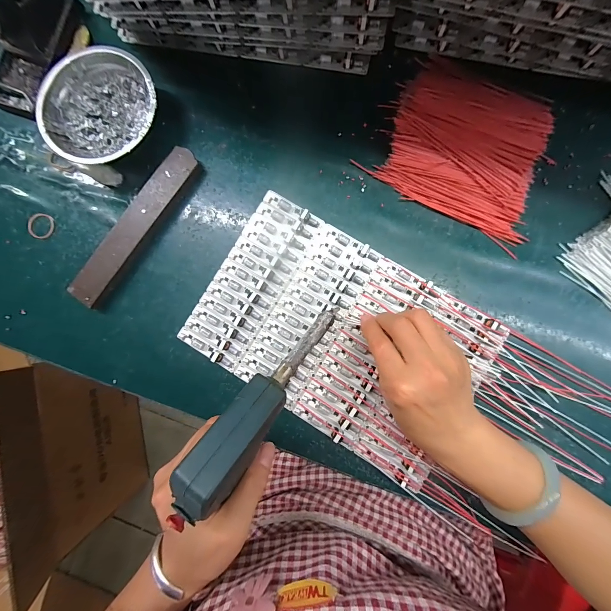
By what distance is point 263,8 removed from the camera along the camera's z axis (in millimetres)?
272

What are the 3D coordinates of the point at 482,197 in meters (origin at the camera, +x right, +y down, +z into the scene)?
(0.184, -0.112, 0.294)

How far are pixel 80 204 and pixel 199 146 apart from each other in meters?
0.155

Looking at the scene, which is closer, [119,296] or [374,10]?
[374,10]

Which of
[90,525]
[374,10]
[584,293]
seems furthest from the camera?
[90,525]

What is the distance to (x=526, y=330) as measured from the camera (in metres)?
0.295

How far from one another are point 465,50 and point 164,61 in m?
0.345

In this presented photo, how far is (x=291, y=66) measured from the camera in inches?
12.68

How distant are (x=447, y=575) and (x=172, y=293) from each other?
435 mm

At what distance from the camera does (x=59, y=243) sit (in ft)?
1.097

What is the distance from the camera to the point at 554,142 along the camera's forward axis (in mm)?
300

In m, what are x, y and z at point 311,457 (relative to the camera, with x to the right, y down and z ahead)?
(0.007, 0.160, 0.299)

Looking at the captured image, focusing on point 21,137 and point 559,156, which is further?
point 21,137

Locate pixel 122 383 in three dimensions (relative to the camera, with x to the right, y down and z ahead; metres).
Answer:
(-0.211, 0.090, 0.325)

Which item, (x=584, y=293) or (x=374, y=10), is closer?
(x=374, y=10)

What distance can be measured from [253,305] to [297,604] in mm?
238

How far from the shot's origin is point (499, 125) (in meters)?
0.285

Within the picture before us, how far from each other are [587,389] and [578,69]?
1.079ft

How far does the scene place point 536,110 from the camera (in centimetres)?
29.5

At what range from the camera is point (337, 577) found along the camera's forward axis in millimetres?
211

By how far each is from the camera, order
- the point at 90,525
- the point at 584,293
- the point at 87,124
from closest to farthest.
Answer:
the point at 584,293, the point at 87,124, the point at 90,525

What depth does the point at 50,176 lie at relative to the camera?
33.7 centimetres

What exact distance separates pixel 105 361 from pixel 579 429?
1.683ft
